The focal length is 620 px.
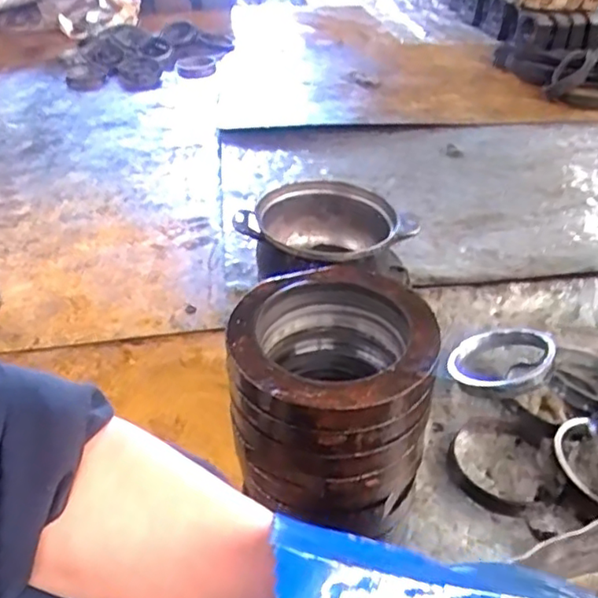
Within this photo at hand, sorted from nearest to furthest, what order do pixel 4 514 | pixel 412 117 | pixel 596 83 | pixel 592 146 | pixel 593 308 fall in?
pixel 4 514
pixel 593 308
pixel 592 146
pixel 596 83
pixel 412 117

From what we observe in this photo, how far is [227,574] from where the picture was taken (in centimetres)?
30.6

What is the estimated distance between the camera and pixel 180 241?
151.4 centimetres

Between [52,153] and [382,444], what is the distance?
1794 millimetres

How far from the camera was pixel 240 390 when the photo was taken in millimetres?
619

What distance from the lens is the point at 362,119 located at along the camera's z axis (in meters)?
2.20

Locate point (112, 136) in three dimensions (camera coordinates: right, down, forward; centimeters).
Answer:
(-61.9, -53.8, 204.6)

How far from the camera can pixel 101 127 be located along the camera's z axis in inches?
84.07

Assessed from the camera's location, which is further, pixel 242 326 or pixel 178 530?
pixel 242 326

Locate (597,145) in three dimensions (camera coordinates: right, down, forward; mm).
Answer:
(880, -453, 1821)

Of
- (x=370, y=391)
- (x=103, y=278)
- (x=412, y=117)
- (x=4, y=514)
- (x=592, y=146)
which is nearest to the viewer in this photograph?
(x=4, y=514)

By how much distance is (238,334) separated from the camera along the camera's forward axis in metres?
0.64

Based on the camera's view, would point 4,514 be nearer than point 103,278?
Yes

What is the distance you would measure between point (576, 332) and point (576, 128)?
96.3 cm

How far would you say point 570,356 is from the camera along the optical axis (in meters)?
1.10

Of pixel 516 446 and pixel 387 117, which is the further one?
pixel 387 117

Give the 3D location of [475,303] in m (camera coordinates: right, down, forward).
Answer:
(0.342, 0.008, 1.198)

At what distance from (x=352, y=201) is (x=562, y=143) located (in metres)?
1.08

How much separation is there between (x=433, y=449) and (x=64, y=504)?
29.45 inches

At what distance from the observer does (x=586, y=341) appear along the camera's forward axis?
3.778ft

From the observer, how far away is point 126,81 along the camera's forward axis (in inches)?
105.75

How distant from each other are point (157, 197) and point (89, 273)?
1.327 feet

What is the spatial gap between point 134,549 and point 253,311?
37.0 centimetres
